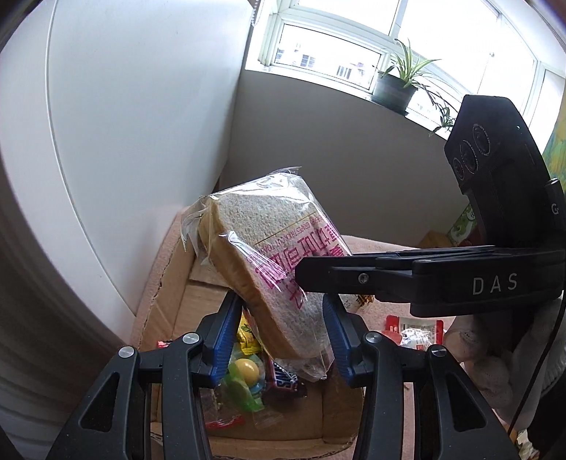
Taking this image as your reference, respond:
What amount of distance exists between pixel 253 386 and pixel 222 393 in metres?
0.027

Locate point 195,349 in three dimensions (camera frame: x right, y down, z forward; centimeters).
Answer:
(-3.2, 4.3, 6.9)

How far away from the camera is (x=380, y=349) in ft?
0.213

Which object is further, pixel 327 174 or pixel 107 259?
pixel 327 174

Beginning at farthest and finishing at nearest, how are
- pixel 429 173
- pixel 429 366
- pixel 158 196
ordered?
pixel 429 173
pixel 158 196
pixel 429 366

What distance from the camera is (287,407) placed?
16.1 cm

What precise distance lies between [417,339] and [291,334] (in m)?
0.241

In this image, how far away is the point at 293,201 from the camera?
5.63 inches

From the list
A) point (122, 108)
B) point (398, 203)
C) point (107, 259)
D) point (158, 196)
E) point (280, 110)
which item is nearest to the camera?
point (122, 108)

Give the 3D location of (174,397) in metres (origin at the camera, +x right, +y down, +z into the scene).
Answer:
(-0.030, 0.046, 0.044)

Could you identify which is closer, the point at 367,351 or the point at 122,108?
the point at 367,351

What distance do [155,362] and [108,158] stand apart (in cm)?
15.3

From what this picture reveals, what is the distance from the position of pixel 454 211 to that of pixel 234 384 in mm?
1162

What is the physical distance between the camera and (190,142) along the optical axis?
329 millimetres

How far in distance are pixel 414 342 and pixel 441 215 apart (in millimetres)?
913

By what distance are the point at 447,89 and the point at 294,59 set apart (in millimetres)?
1121

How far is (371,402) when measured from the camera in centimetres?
4.3

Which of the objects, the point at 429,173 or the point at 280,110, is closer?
the point at 280,110

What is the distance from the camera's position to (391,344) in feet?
0.220

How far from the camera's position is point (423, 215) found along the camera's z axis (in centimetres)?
89.7

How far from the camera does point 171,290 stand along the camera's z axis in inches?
7.52

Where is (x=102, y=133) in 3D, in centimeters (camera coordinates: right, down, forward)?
(-13.0, -7.1, 11.2)

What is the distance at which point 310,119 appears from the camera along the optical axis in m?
0.646
